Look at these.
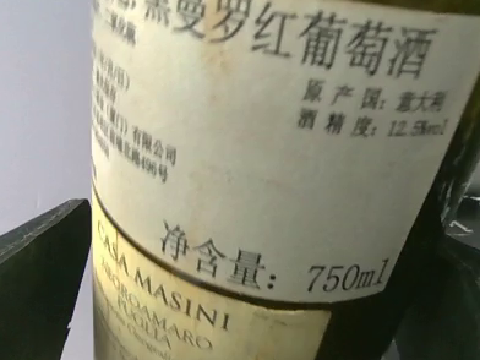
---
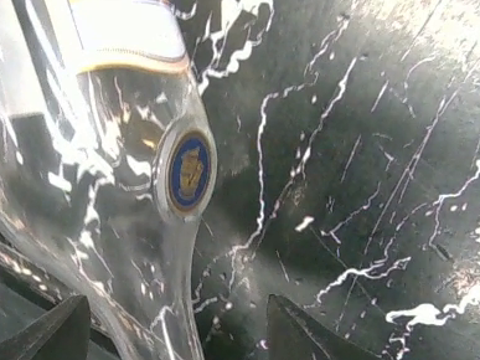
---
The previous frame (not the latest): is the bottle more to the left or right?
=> right
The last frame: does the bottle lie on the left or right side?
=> left
